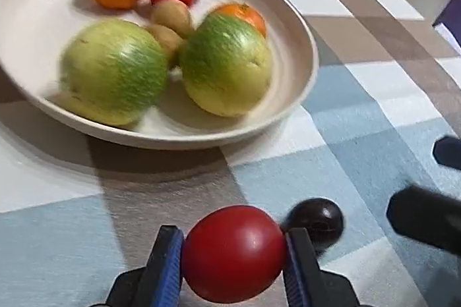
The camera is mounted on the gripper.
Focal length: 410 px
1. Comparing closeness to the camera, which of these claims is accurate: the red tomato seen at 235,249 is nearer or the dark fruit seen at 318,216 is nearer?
The red tomato is nearer.
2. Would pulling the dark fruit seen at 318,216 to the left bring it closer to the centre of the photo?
Yes.
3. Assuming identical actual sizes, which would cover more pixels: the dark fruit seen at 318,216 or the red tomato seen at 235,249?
The red tomato.
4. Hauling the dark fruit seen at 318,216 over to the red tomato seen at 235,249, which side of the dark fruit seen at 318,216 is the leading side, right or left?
Left.
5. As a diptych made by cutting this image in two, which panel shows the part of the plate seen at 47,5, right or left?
Left.
